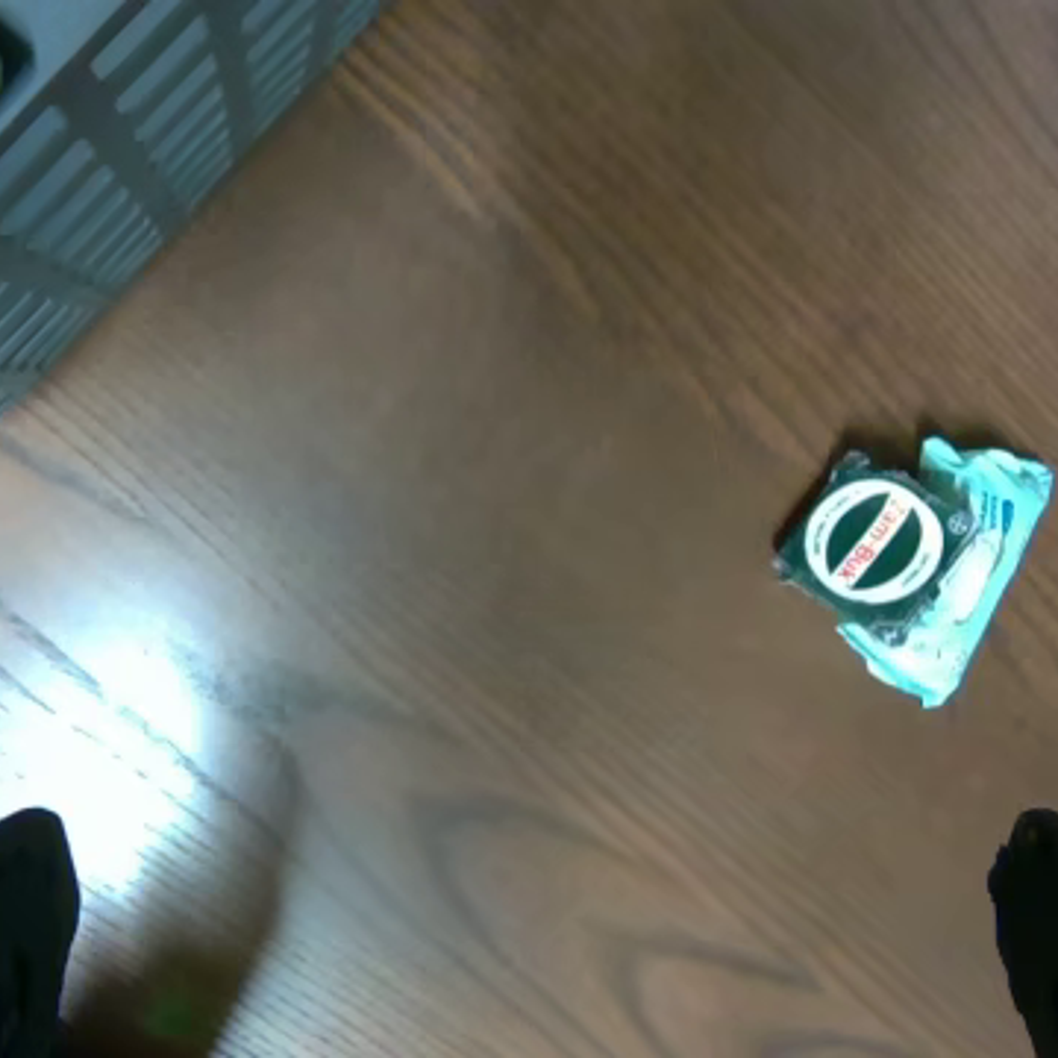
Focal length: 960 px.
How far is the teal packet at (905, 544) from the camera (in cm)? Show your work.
Real size ~ 10.2 cm
Edge pixels: (854, 647), (954, 447)
Apparent size = sqrt((954 - 854)**2 + (647 - 447)**2) = 224 px
Depth = focal length * real size / apparent size = 960 * 10.2 / 224 = 43.7 cm
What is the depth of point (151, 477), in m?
0.384
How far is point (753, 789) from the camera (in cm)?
44.9
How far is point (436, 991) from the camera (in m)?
0.428
